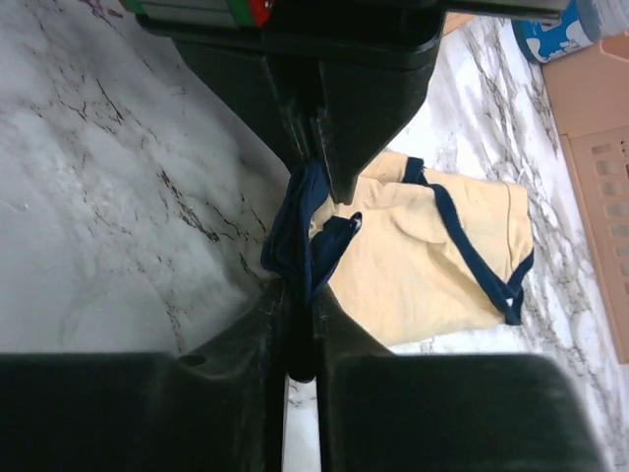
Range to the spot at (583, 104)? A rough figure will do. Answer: Approx. 0.32 metres
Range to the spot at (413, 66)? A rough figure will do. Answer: Approx. 0.07 metres
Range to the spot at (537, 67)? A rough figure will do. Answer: Approx. 0.32 metres
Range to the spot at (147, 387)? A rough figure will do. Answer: Approx. 0.04 metres
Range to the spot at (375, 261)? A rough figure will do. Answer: Approx. 0.17 metres
